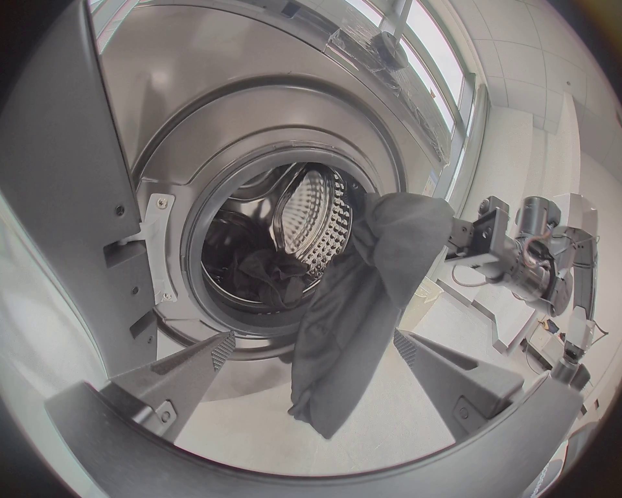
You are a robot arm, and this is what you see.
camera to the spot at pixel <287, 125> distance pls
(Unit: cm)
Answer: ~14.9 cm
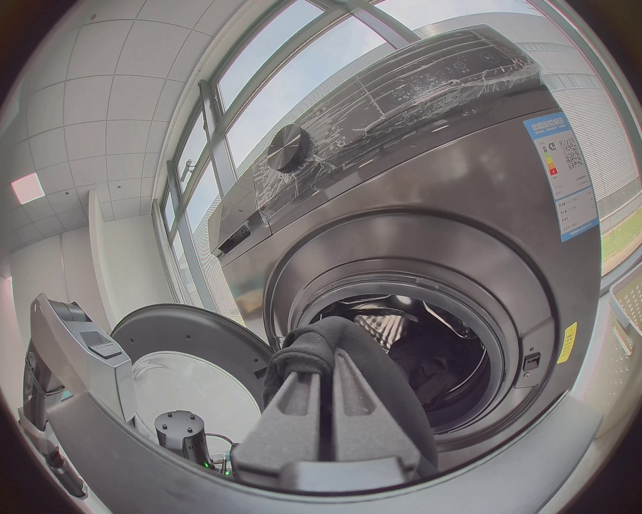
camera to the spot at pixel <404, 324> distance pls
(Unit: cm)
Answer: ~47.2 cm
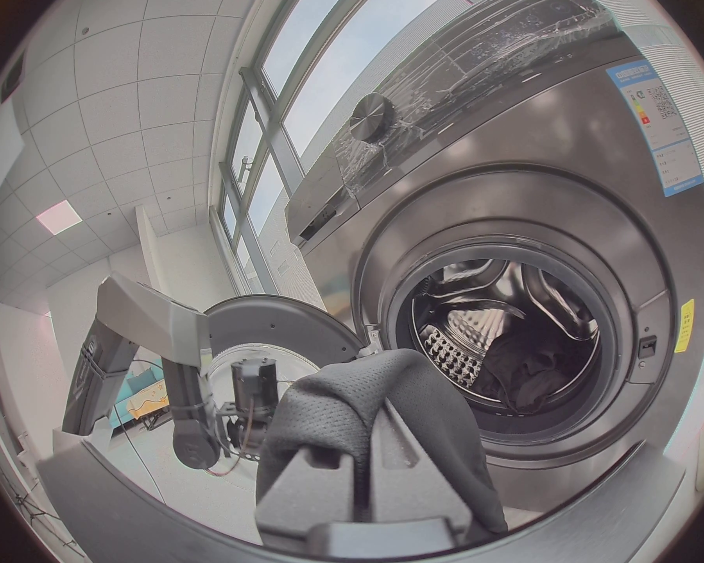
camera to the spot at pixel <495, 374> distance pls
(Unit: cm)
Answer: ~29.6 cm
